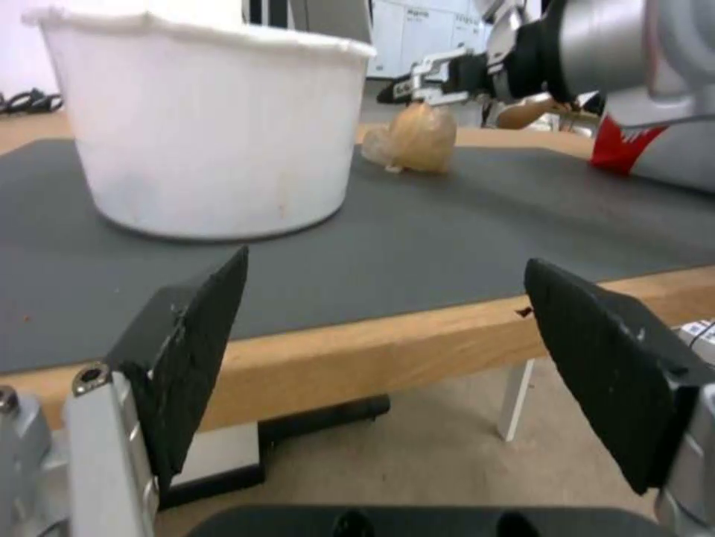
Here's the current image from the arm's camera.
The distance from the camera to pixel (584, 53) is 29.9 centimeters.
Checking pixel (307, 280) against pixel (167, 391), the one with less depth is pixel (167, 391).
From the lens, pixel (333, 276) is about 23.2 centimeters away.
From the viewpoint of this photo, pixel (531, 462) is 120.7 centimeters away.
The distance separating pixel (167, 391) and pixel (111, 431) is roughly 1.5 centimeters.
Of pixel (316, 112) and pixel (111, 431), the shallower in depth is pixel (111, 431).
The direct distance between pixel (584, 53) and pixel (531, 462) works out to 116.4 centimeters.
